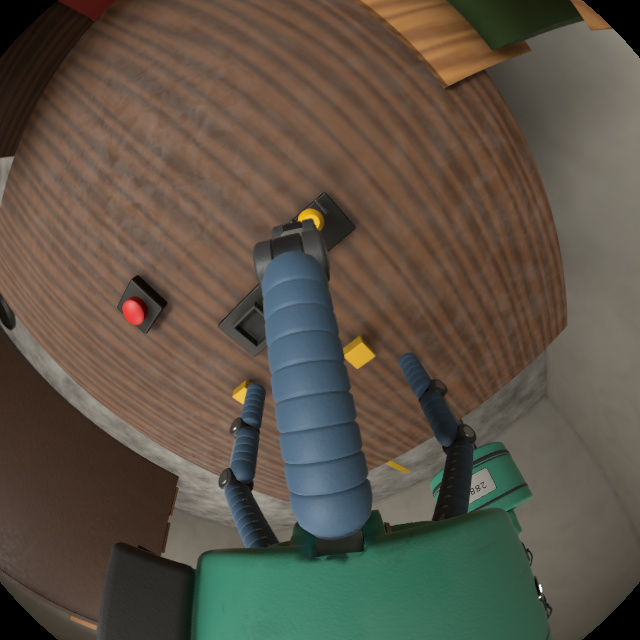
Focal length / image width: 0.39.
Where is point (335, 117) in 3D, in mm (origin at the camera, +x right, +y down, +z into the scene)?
(25, -320, 303)

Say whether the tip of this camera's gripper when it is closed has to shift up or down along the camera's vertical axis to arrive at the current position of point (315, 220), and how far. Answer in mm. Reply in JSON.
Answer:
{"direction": "up", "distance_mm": 132}

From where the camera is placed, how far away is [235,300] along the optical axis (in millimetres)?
444

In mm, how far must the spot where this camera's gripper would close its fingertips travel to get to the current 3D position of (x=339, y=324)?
313

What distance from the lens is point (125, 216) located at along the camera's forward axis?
0.338 m

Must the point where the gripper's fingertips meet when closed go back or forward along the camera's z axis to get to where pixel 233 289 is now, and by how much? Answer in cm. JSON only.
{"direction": "forward", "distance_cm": 25.7}

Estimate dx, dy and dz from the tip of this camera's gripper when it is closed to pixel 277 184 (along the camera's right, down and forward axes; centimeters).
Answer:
(-7.0, -22.9, 17.7)

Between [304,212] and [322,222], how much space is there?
25 millimetres

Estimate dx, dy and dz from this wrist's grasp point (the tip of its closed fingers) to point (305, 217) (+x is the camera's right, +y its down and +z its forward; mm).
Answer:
(-19, -135, 102)

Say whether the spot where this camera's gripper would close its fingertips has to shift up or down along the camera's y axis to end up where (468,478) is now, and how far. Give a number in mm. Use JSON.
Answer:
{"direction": "down", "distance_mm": 63}

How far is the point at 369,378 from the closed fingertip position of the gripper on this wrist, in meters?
0.422

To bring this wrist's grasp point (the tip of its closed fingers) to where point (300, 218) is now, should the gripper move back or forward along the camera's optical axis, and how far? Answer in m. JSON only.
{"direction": "forward", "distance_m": 0.106}

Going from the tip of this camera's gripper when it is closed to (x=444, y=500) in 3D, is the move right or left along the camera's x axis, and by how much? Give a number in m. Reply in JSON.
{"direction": "right", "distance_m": 0.053}

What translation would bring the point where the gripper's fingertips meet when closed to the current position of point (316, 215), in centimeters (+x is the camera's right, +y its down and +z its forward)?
(-0.6, -13.7, 10.3)

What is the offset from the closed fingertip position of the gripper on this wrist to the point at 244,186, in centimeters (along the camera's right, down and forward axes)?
(-12.3, -22.8, 17.3)

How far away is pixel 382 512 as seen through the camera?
287.3cm

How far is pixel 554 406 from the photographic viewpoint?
210.4 cm

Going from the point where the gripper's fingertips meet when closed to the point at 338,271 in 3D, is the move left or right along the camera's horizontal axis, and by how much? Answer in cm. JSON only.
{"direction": "right", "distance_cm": 3.1}
